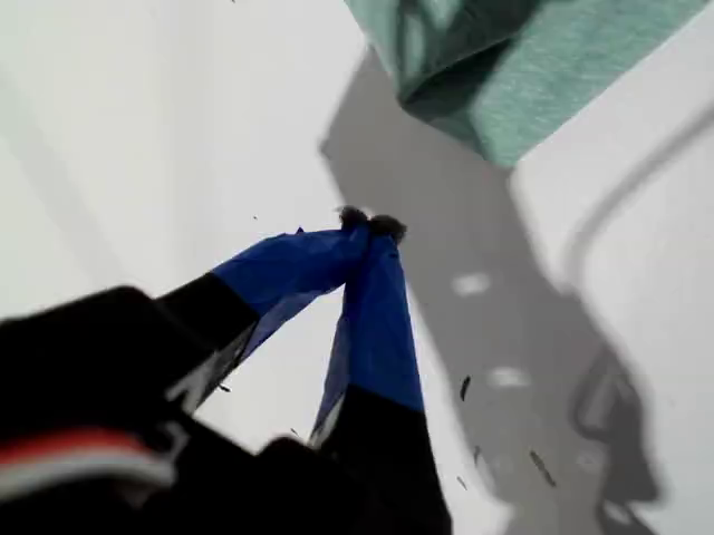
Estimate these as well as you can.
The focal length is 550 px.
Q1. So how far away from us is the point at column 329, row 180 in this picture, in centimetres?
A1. 21.8

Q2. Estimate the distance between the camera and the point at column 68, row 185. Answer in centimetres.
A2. 27.9

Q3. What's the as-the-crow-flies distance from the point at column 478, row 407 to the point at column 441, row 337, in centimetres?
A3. 3.6

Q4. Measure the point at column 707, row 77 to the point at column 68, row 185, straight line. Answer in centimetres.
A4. 27.3

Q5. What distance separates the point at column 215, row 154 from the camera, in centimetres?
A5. 23.4

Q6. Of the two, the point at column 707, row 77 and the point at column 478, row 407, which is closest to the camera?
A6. point at column 707, row 77

